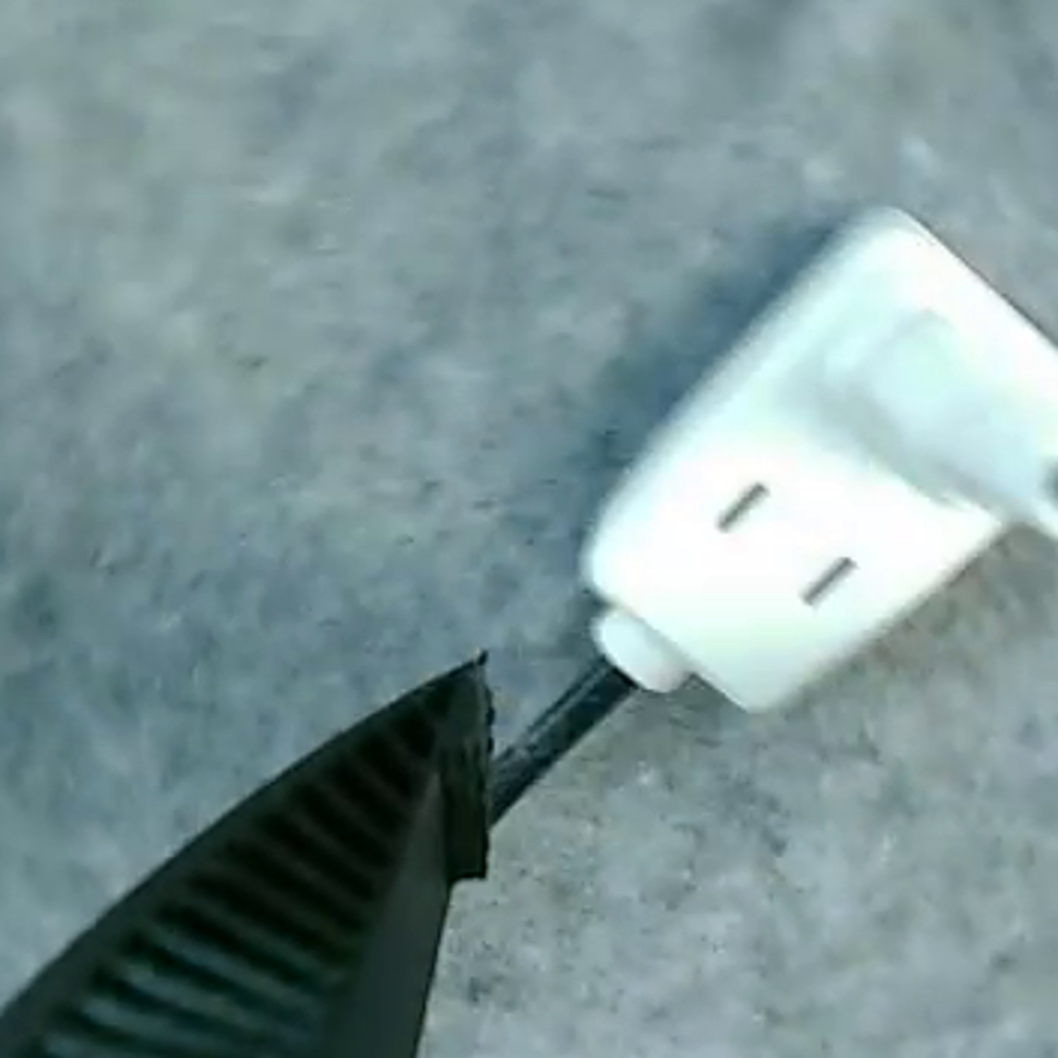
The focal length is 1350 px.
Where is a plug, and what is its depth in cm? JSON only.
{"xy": [894, 418], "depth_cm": 15.4}
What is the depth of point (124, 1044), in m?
0.086
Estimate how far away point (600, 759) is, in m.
0.196
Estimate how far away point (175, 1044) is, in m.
0.086
